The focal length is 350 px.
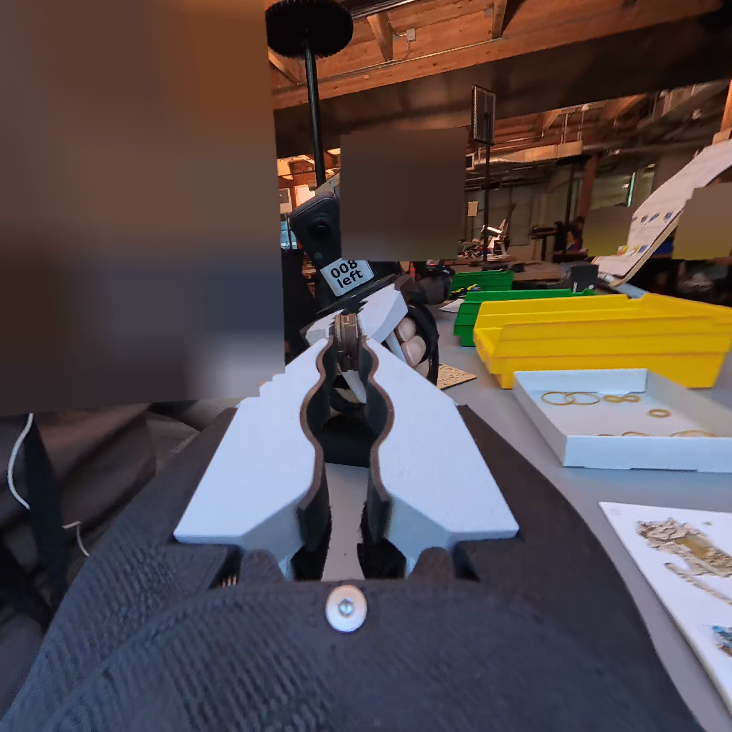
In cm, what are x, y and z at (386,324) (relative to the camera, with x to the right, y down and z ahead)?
(1.0, -2.2, 18.2)

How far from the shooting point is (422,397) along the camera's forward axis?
9.9 cm

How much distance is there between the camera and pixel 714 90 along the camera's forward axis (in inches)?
174.02

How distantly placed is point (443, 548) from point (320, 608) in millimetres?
25

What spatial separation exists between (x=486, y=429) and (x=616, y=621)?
0.04 m

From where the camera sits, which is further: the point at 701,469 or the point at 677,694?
the point at 701,469

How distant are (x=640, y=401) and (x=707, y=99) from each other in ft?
22.19

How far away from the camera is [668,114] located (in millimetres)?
5048

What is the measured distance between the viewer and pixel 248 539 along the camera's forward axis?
62 millimetres

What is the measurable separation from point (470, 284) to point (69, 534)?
1.51 metres

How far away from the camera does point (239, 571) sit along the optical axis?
5.9 cm

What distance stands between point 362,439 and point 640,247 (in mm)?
1109

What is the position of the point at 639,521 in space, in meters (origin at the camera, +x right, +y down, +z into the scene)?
(0.207, 0.118, 0.270)

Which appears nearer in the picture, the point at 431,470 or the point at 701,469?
the point at 431,470

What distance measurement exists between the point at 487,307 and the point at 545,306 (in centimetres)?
10.1

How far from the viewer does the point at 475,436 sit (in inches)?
3.39

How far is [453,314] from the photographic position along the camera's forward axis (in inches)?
46.55

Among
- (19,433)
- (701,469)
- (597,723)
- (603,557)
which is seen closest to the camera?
(597,723)

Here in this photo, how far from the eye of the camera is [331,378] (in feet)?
0.41

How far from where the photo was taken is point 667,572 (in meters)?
0.23

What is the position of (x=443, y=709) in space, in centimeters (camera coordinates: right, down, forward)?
(0.9, 4.1, 4.1)

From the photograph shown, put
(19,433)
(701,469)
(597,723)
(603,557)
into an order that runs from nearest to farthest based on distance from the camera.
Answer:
(597,723) < (603,557) < (19,433) < (701,469)

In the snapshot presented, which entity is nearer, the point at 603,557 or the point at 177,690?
the point at 177,690
